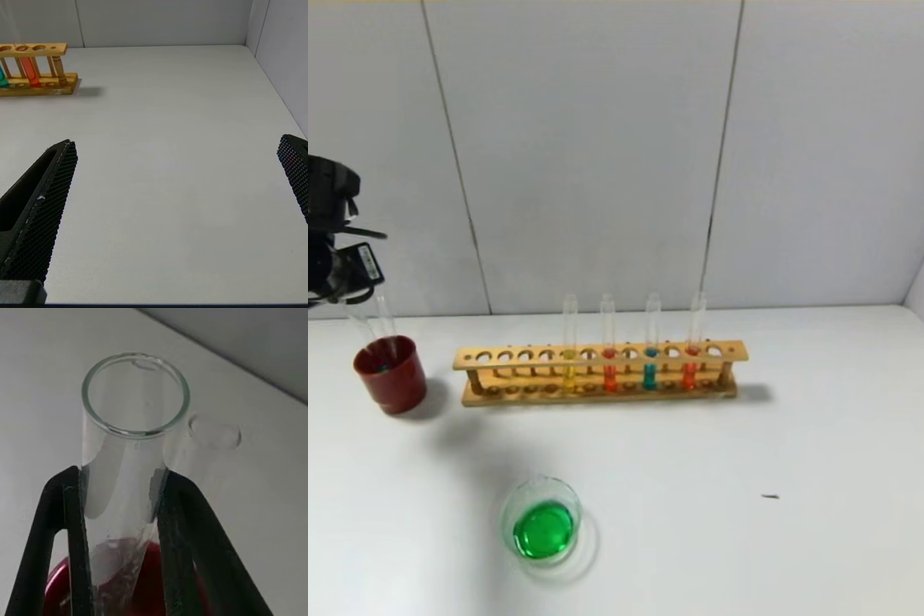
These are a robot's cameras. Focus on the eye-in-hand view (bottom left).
The 3D distance between the point at <237, 469> and the point at <188, 514> comes to 0.24m.
The distance from the camera to the point at <42, 438> is 0.33m.
The point at <2, 585> is at a depth of 0.30m.
The point at <66, 423> has a depth from the camera of 0.34m.
The picture puts the point at <188, 514> at a depth of 0.12m.
Between the point at <290, 438> and the point at <56, 494>, the one that comes first in depth is the point at <56, 494>.
Relative to the camera, the point at <237, 469> sits at a depth of 0.35m.
